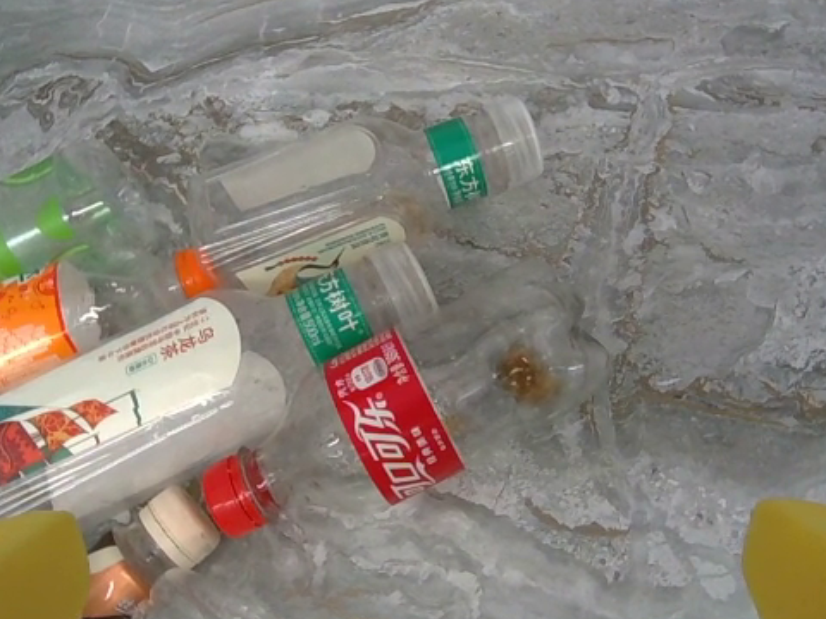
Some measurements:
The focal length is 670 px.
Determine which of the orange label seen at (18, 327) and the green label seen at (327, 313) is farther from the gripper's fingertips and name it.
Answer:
The orange label.
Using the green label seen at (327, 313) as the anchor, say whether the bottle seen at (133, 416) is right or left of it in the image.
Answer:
Left.
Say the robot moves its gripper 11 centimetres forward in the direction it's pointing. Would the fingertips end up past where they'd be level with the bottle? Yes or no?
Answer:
No.
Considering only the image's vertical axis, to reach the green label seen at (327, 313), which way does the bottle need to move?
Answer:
Up.
